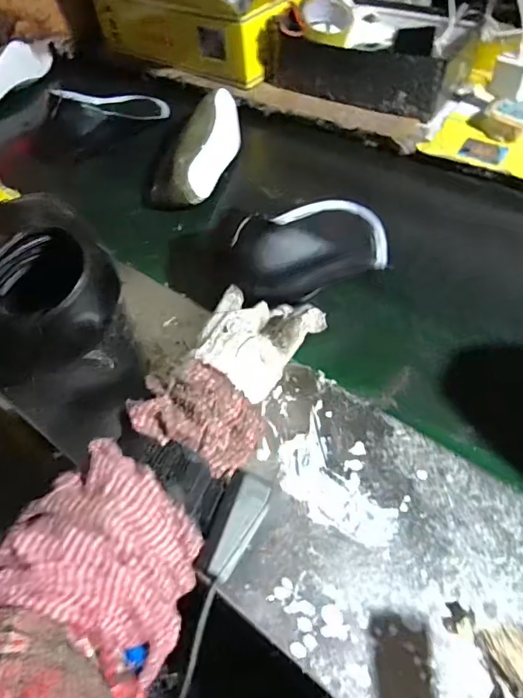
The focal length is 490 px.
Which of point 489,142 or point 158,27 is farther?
point 158,27

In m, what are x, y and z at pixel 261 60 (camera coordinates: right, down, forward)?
(0.000, -0.552, 0.872)

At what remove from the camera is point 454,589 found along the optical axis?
0.406m

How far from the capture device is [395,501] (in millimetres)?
445

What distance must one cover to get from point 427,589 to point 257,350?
224 mm

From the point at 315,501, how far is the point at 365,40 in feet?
2.702

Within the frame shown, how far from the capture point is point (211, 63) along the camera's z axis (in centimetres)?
90.1

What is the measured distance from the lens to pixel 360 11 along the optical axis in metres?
0.871

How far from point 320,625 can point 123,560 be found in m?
0.180

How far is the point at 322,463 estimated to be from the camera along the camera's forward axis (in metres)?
0.466

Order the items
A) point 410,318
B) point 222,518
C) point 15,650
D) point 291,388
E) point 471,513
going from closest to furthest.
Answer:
1. point 15,650
2. point 222,518
3. point 471,513
4. point 291,388
5. point 410,318

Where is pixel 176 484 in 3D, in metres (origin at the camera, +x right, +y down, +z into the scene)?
(-0.057, 0.088, 0.333)

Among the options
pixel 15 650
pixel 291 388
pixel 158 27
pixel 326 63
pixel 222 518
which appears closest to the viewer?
pixel 15 650

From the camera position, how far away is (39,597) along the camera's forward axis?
10.61 inches

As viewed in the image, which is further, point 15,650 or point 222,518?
point 222,518

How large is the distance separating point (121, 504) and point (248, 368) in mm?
153

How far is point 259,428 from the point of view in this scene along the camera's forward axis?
389mm

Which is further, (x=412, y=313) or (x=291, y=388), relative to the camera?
(x=412, y=313)

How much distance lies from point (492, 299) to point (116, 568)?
0.508m

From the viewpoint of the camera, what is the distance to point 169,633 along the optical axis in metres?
0.308

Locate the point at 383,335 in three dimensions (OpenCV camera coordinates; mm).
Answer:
(139, -18, 568)

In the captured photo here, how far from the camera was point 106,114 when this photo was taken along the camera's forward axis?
0.759 m

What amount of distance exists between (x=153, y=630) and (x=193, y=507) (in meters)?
0.073
